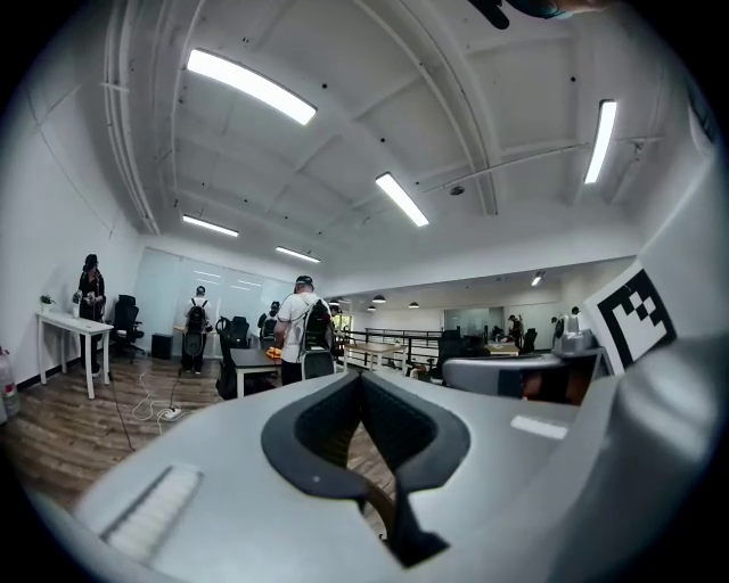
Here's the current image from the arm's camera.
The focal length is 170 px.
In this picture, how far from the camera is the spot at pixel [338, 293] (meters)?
I'd estimate 5.927 meters.
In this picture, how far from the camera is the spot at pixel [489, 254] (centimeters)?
Looks like 299.9 centimeters.
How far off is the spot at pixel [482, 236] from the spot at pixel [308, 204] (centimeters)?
Estimated: 397.7 centimeters.
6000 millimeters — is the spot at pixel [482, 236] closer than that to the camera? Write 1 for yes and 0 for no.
1
